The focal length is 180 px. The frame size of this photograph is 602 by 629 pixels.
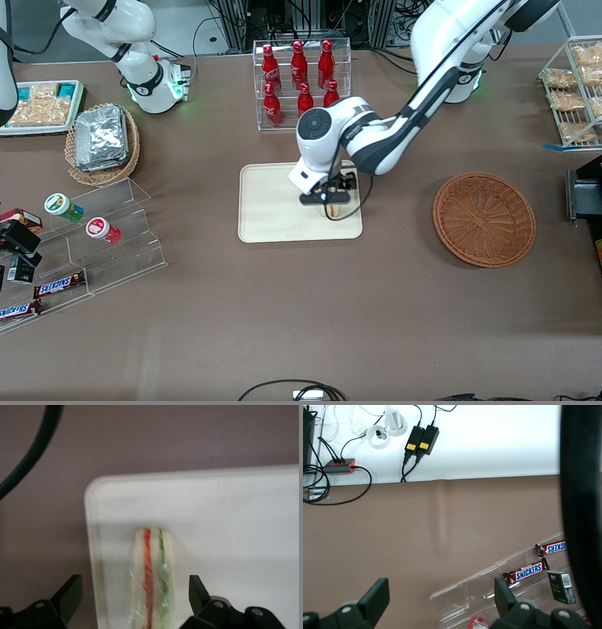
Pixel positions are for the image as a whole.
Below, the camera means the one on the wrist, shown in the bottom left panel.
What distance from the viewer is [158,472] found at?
0.25 m

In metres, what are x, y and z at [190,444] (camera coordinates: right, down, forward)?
(0.053, -0.100, 0.239)

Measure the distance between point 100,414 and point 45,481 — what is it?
0.13m

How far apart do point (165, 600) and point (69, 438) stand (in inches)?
10.22

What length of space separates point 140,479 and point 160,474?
29 mm

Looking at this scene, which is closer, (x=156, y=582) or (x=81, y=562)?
(x=156, y=582)

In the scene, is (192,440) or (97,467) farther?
(97,467)

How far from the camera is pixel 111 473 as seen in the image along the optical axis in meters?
0.26

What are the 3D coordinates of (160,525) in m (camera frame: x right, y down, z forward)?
(0.014, 0.009, 0.258)

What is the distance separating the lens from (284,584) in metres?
0.25

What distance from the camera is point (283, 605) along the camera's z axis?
25.6 centimetres

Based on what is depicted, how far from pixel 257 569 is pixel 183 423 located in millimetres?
223

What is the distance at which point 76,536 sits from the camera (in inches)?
11.04

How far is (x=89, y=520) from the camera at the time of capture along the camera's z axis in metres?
0.27

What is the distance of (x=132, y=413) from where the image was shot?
0.24 metres

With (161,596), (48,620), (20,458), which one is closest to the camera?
(48,620)

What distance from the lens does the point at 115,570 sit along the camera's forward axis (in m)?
0.28
